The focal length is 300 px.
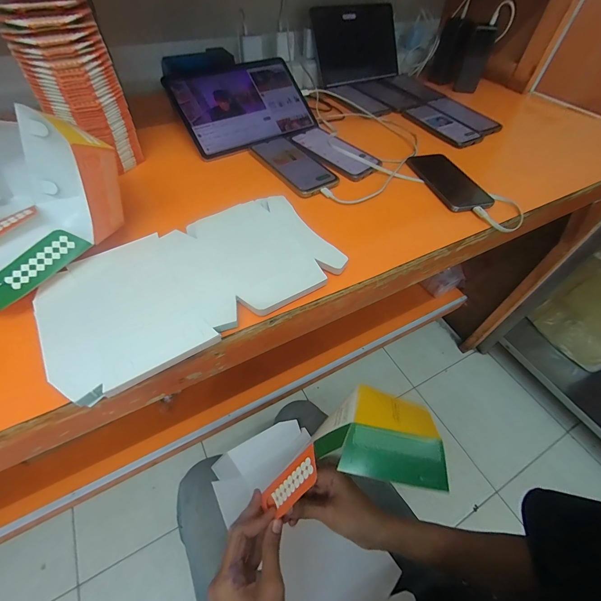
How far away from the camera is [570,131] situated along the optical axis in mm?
737

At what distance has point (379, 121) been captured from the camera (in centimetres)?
63.0

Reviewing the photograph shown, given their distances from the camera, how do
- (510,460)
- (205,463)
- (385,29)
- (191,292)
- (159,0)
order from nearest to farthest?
1. (191,292)
2. (205,463)
3. (159,0)
4. (385,29)
5. (510,460)

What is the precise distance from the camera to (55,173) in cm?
36.5

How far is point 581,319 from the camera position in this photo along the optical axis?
0.977m

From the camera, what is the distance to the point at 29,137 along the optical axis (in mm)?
336

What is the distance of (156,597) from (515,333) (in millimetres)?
1438

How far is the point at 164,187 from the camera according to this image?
48.4 cm

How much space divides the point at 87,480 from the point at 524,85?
4.968ft

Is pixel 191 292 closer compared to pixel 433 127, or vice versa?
pixel 191 292

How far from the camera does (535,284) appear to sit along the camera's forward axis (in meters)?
0.917

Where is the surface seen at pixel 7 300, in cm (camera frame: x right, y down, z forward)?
(-29.5, 0.0, 30.2)

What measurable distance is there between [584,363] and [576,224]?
0.618 m

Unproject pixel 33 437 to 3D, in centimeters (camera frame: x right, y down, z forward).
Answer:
(-25.0, 12.8, 28.1)

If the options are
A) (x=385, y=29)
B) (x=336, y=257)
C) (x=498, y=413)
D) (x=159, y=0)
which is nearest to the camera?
(x=336, y=257)

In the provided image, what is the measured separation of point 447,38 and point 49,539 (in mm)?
1700

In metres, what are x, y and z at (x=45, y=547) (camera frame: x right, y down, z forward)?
(-0.701, 0.678, 0.824)

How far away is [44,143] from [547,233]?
3.405 feet

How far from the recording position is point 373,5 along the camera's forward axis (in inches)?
29.29

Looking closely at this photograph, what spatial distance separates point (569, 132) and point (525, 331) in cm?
69.1

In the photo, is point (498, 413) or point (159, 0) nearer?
point (159, 0)

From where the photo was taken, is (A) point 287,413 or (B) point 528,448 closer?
(A) point 287,413

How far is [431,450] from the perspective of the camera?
0.294 meters
